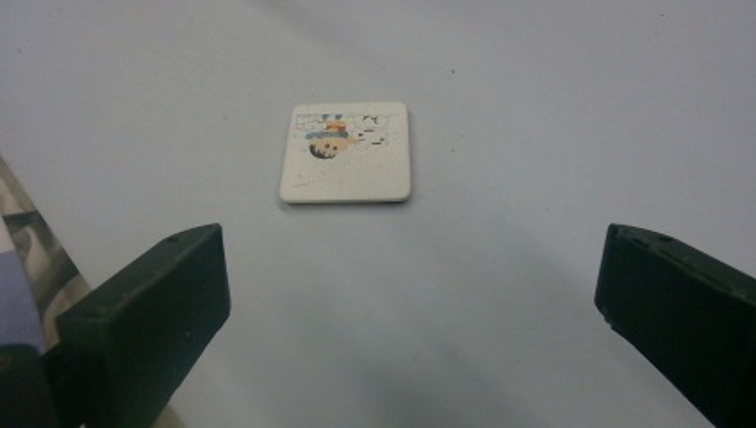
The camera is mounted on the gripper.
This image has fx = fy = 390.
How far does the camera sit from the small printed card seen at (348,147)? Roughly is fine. 18 centimeters
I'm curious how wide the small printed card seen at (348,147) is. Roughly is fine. 6 centimeters
